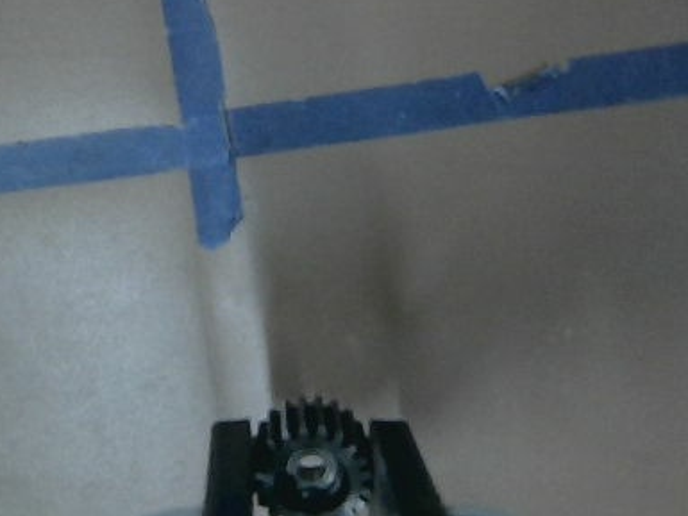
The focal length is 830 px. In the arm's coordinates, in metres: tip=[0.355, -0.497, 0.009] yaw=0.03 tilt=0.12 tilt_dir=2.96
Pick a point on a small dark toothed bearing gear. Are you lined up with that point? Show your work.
Small dark toothed bearing gear: at (310, 450)
Where the gripper would land: (309, 473)
Offset right in the picture: about 0.001 m
Offset up in the picture: about 0.010 m
Picture right, in the arm's axes = (cos(yaw), sin(yaw)) = (cos(0.03), sin(0.03)) = (1.000, 0.030)
Picture up, in the arm's axes = (-sin(yaw), cos(yaw)) = (-0.030, 1.000)
Move = offset right * picture right + offset up * picture up = 0.001 * (1.000, 0.030) + 0.010 * (-0.030, 1.000) = (0.001, 0.010) m
Goal = tip + move = (0.355, -0.497) + (0.001, 0.010) = (0.356, -0.487) m
Length of the move = sqrt(0.001^2 + 0.010^2) = 0.010 m
Lined up (within 0.02 m)? 0.010 < 0.02, so yes
